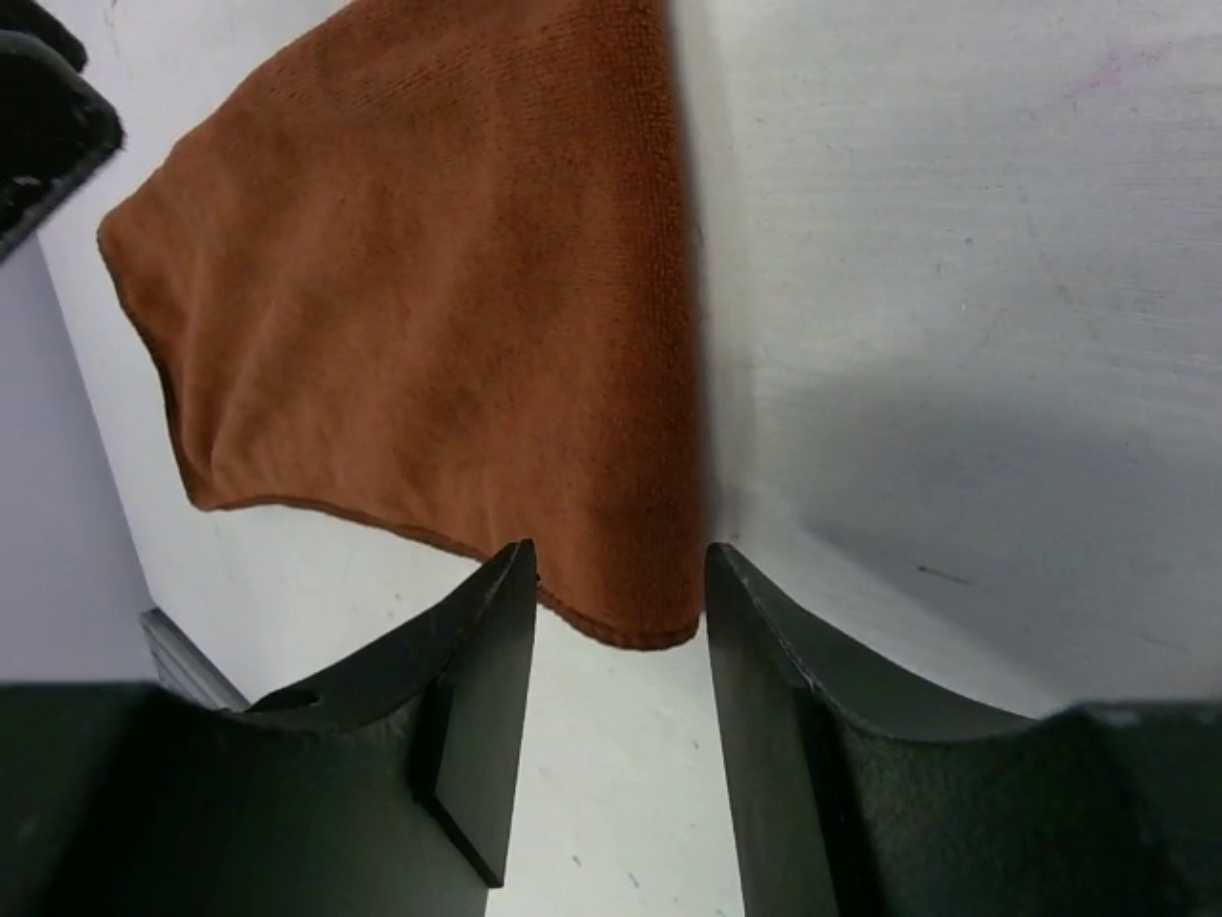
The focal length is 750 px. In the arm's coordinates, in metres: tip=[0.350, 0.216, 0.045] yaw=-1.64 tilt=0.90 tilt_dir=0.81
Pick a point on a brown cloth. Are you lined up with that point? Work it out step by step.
Brown cloth: pixel (401, 276)
Spot straight below the gripper: (701, 522)
Error right in the image ≈ -0.101 m
Error up in the image ≈ 0.047 m
Image right, in the arm's axes = (cos(yaw), sin(yaw)) = (cos(-1.64), sin(-1.64)) = (-0.069, -0.998)
Image up, in the arm's axes = (-sin(yaw), cos(yaw)) = (0.998, -0.069)
Move = error right × image right + error up × image up = -0.101 × (-0.069, -0.998) + 0.047 × (0.998, -0.069) = (0.054, 0.098) m
Goal = tip + move = (0.350, 0.216) + (0.054, 0.098) = (0.404, 0.314) m
Length of the move = √(0.054² + 0.098²) = 0.112 m
Lined up (within 0.02 m)? 0.112 ≥ 0.02, so no
